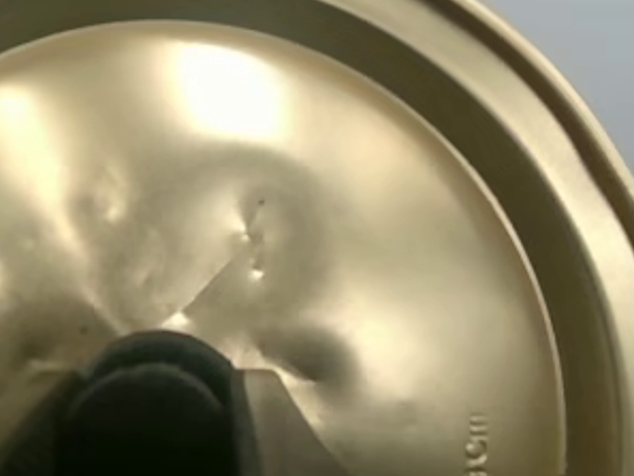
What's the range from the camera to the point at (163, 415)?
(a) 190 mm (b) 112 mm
b
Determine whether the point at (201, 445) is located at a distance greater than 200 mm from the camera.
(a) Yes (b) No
b
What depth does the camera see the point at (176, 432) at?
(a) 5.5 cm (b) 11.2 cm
b
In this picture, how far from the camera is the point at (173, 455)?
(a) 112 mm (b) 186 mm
a
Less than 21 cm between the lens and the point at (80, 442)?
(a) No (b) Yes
b
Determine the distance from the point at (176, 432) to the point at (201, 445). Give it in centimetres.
0.4 cm.
